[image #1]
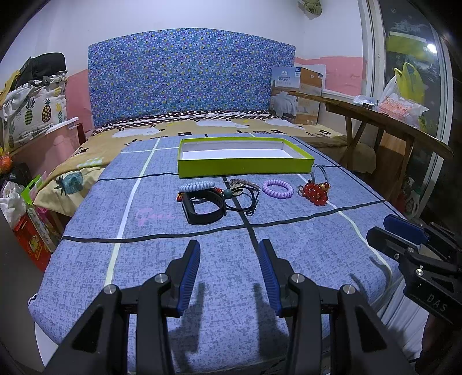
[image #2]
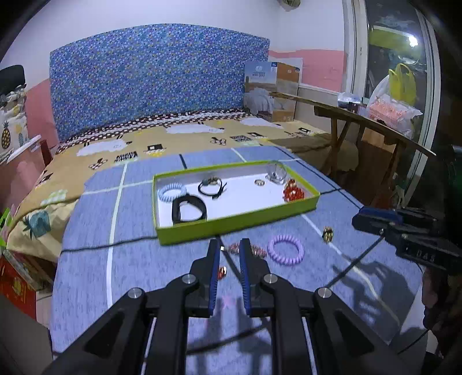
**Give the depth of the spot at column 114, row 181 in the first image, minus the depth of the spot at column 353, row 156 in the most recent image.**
-69.0cm.

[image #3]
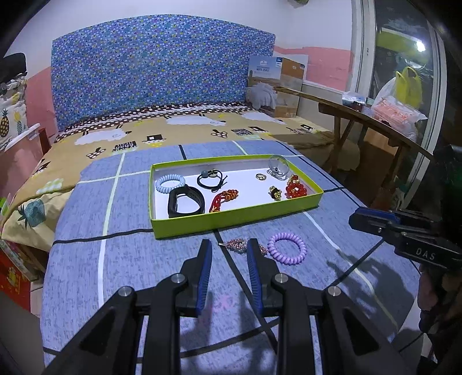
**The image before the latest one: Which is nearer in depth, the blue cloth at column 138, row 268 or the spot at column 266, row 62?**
The blue cloth at column 138, row 268.

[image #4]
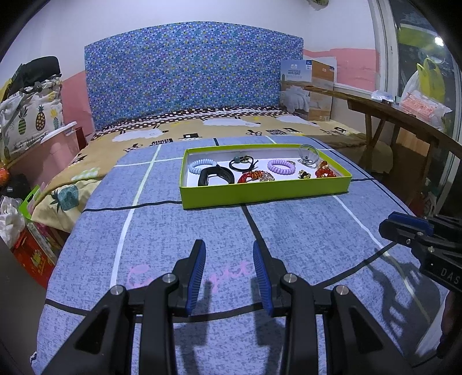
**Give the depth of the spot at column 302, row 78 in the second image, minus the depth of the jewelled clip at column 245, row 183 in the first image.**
94.3cm.

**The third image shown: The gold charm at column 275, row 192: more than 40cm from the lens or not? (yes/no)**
No.

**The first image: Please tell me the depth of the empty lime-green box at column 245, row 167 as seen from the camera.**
32.2cm.

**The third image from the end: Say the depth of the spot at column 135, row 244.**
21.9cm.

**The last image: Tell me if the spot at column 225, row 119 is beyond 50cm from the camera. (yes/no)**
Yes.

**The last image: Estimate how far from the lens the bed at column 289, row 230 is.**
19.8cm.

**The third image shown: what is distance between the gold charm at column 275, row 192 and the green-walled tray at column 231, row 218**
11.0cm.

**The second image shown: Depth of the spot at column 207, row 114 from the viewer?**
132.2cm.

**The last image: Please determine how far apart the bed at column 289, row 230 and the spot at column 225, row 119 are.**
108.0cm.

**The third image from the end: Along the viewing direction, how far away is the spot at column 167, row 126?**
105.3cm.

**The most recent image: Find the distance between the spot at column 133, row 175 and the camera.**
31.7cm.

